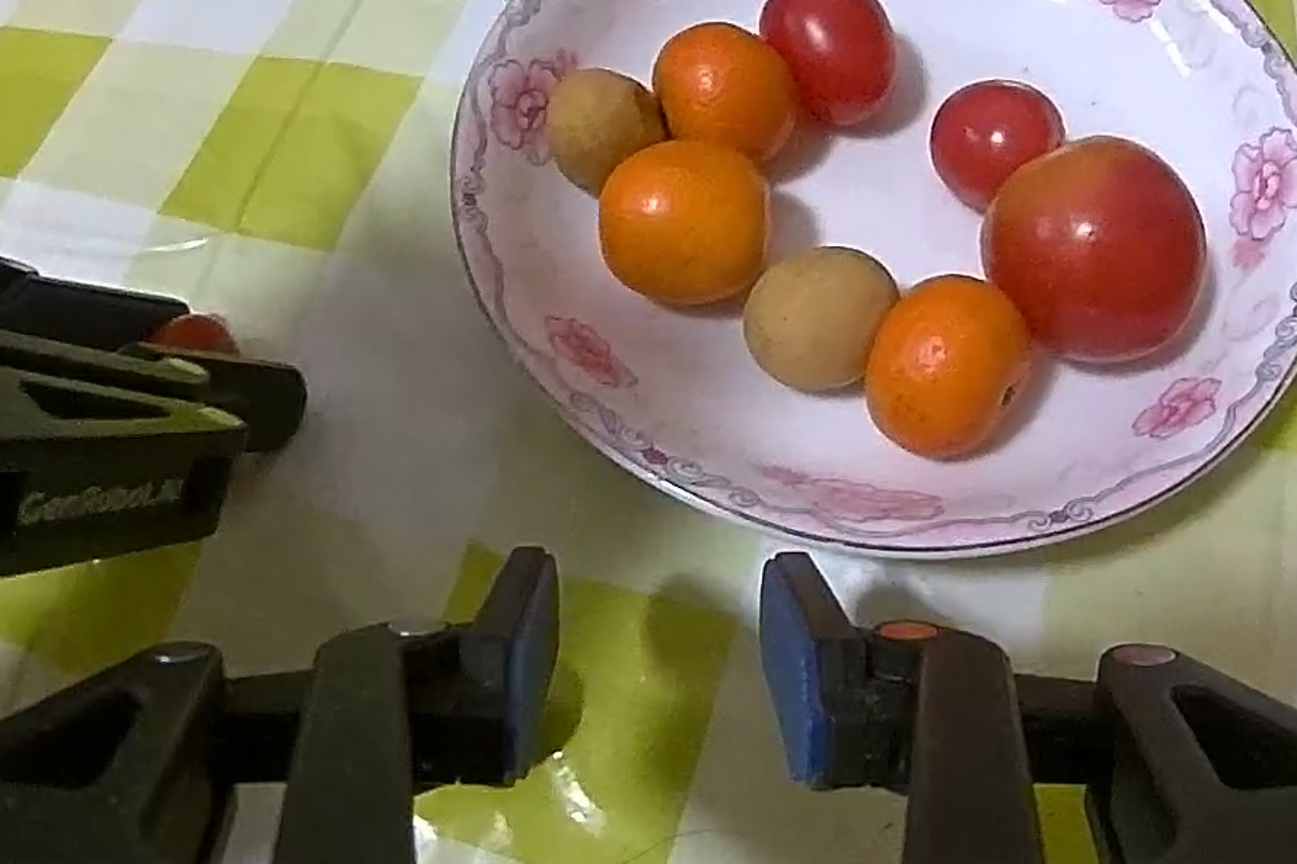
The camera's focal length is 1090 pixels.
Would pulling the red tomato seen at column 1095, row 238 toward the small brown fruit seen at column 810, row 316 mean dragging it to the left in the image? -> yes
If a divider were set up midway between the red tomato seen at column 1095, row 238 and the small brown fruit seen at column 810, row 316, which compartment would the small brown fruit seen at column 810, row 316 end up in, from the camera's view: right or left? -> left
